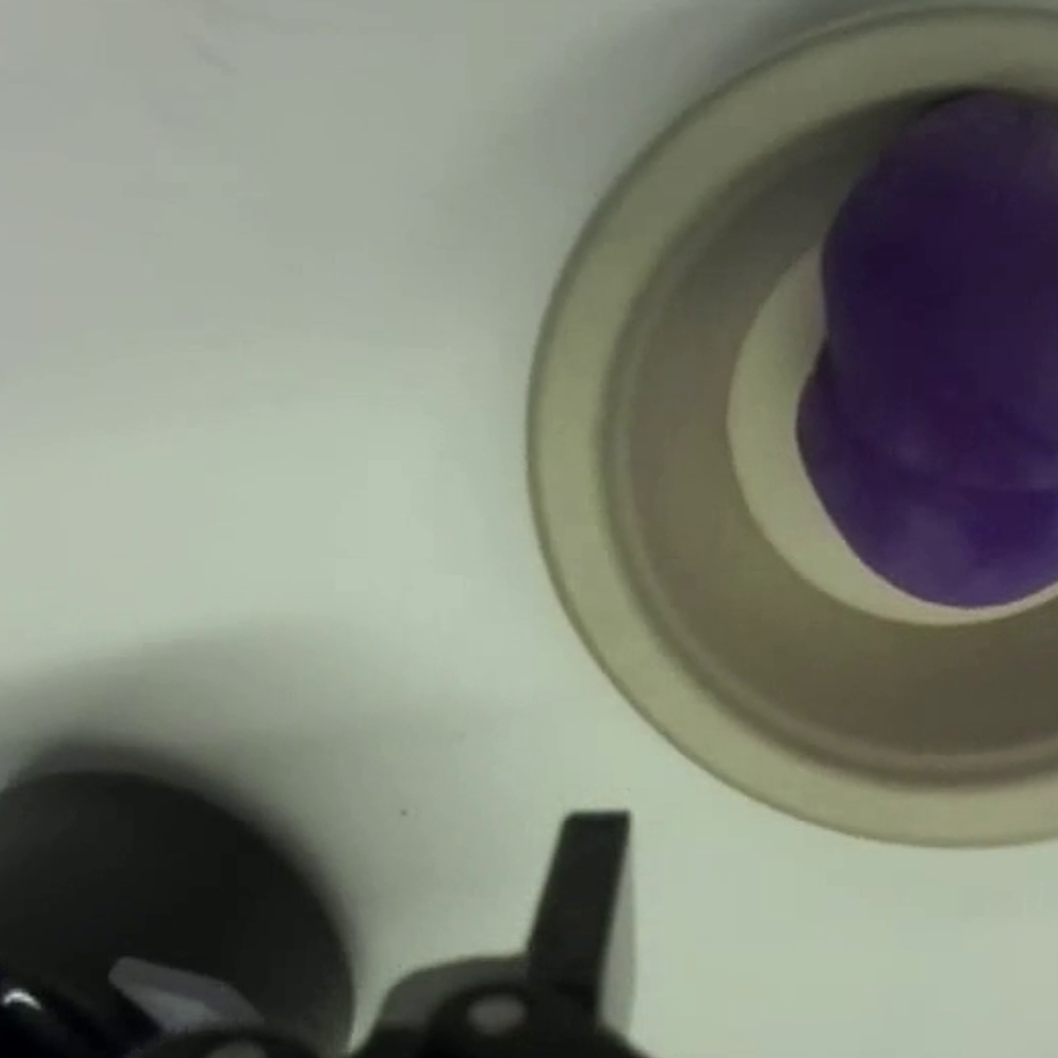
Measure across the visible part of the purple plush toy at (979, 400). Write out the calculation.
True span ~ 8.4 cm
Edge pixels: (949, 605), (1025, 101)
Span in the image = sqrt((1025 - 949)**2 + (605 - 101)**2) = 510 px
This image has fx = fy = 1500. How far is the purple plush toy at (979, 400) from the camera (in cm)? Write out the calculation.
Depth = focal length * true span / span in the image = 1500 * 8.4 / 510 = 24.7 cm
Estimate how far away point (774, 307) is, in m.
0.283
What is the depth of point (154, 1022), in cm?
30.4
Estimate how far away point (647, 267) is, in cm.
26.4
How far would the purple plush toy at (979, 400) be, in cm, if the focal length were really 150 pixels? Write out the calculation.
Depth = focal length * true span / span in the image = 150 * 8.4 / 510 = 2.5 cm
